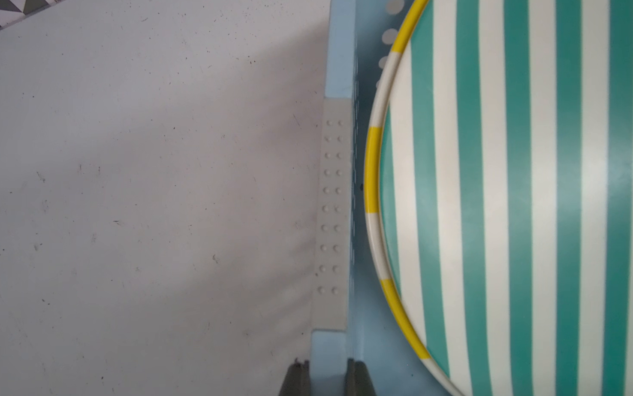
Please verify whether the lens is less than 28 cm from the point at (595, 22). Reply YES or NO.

YES

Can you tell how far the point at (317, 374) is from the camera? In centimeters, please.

9.1

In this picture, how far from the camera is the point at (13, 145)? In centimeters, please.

22.6

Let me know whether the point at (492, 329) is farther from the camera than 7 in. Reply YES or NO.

NO

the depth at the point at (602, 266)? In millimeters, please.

122

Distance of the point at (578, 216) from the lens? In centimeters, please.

12.1

